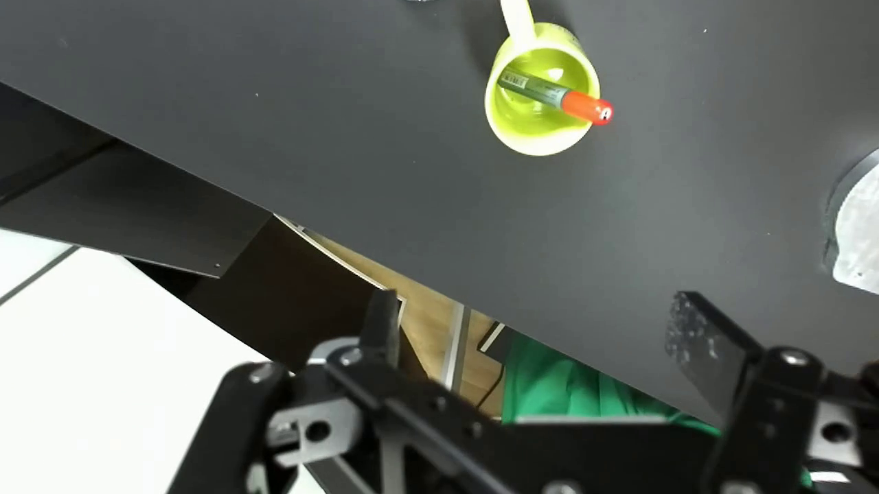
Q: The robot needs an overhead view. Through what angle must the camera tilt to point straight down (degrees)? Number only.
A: 35
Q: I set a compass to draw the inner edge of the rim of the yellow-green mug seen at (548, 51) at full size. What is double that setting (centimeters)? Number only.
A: 8.1
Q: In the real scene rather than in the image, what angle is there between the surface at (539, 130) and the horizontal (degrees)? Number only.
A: 90
